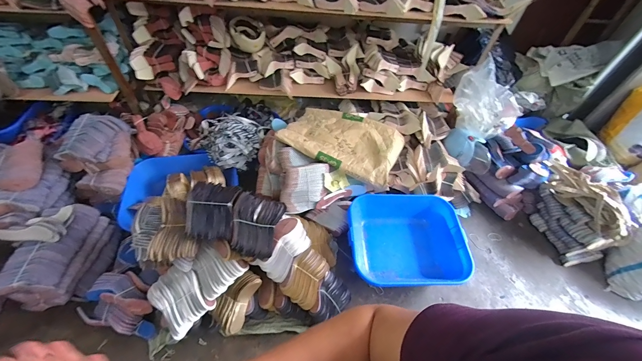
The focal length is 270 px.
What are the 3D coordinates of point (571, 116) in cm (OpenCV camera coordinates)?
(198.8, -50.6, 216.5)

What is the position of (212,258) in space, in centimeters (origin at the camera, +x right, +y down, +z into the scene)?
(-45.0, 32.3, 112.6)

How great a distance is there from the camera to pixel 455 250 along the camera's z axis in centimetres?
150.0

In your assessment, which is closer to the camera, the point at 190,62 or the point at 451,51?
the point at 190,62

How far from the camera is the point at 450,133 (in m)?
1.78

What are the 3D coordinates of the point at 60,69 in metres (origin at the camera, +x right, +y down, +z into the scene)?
(-1.448, -0.617, 1.514)

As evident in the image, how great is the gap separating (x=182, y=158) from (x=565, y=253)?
2426 mm

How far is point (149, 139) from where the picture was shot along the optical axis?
5.420ft

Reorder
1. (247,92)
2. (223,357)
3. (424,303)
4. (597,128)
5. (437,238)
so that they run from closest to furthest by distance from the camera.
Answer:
(223,357) → (424,303) → (437,238) → (247,92) → (597,128)

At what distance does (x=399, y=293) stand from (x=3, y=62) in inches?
100.56

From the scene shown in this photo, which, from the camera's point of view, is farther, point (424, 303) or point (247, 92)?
point (247, 92)

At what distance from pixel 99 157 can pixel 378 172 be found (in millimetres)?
1454

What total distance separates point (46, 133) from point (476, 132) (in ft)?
8.95

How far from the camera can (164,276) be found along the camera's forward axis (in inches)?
45.36

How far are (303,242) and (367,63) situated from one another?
1.28m

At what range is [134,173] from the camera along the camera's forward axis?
1.62 m

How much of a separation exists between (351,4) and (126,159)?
4.810 ft

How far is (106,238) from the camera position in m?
1.43

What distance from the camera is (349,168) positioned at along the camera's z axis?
1.53 metres

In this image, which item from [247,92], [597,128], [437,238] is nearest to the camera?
[437,238]

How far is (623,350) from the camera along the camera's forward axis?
0.15 metres

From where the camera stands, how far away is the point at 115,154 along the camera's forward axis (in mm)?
1467

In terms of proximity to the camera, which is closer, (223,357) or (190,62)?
(223,357)
